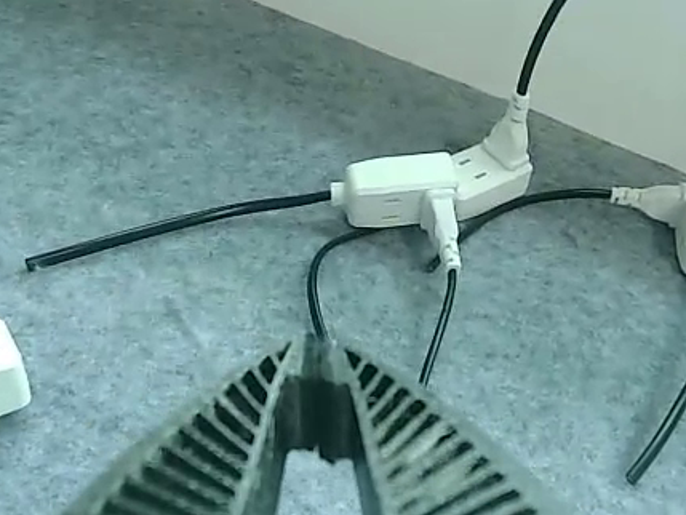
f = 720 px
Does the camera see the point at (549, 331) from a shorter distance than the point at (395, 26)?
Yes.
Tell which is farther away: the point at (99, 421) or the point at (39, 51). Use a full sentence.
Between the point at (99, 421) and the point at (39, 51), the object deeper in the scene is the point at (39, 51).
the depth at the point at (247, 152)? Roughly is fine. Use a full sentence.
The camera sees the point at (247, 152) at a depth of 0.43 m.
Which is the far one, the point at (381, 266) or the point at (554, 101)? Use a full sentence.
For the point at (381, 266) versus the point at (554, 101), the deeper object is the point at (554, 101).
